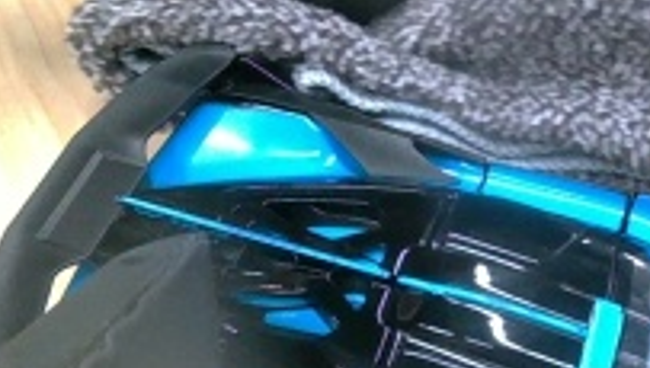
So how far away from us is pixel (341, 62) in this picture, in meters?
about 0.130 meters

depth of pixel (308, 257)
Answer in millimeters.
about 108 millimeters

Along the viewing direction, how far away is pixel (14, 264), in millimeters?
about 108 millimeters

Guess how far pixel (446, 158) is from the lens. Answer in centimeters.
about 11.8 centimeters

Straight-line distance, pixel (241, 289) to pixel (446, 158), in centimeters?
about 4.0 centimeters

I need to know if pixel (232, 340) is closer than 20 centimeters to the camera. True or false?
true

